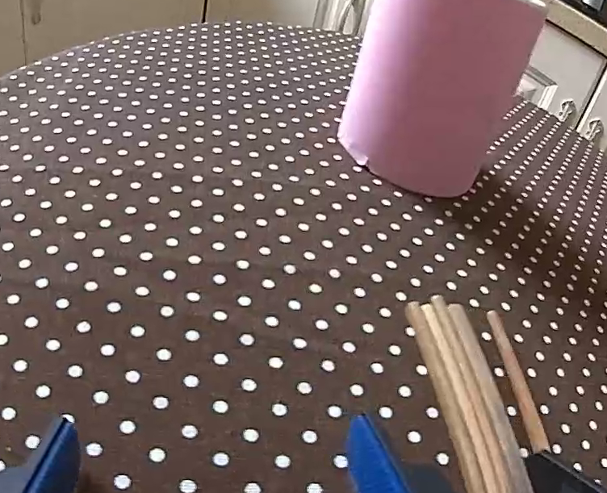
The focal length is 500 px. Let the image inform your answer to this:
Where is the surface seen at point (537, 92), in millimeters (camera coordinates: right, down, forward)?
(362, -237, 674)

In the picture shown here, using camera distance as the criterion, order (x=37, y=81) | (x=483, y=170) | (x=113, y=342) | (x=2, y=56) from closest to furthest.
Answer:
(x=113, y=342), (x=37, y=81), (x=483, y=170), (x=2, y=56)

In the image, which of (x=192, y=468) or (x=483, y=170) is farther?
(x=483, y=170)

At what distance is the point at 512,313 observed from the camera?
0.202 meters

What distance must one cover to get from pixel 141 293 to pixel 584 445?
17.8cm

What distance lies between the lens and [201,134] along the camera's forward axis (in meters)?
0.240

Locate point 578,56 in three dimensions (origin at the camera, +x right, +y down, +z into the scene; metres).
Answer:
(0.406, -0.276, 0.602)

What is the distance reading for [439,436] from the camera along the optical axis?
15.0 centimetres

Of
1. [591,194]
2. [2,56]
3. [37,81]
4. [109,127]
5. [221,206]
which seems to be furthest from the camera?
[2,56]

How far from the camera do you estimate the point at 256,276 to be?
17.9cm

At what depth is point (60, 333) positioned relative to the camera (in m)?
0.140

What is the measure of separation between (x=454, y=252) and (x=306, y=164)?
0.270 ft

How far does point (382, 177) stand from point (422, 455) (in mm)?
146

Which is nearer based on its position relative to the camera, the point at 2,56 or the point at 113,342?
the point at 113,342

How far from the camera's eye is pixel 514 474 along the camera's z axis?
140mm

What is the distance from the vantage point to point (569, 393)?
0.585 feet

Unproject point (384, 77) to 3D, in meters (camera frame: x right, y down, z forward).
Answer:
(0.041, -0.080, 0.226)

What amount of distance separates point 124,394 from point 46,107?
176mm

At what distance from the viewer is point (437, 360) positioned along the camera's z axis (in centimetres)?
16.9

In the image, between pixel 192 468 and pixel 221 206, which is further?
pixel 221 206

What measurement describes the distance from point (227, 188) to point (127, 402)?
10.9 centimetres

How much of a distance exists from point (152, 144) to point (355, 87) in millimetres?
107

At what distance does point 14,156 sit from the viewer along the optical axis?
0.198 metres
